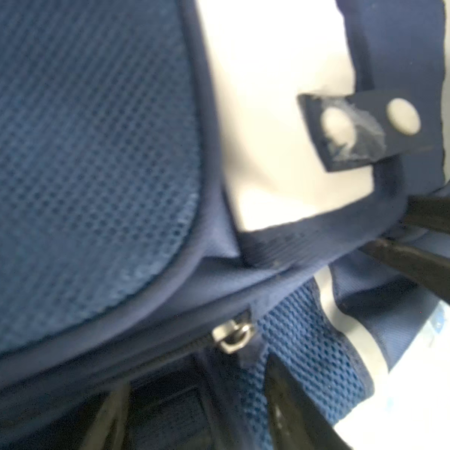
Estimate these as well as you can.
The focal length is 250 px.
Which direction, left or right, aligns the end effector with the silver zipper slider? Reply in plain English. Relative to the gripper, the silver zipper slider is on the right.
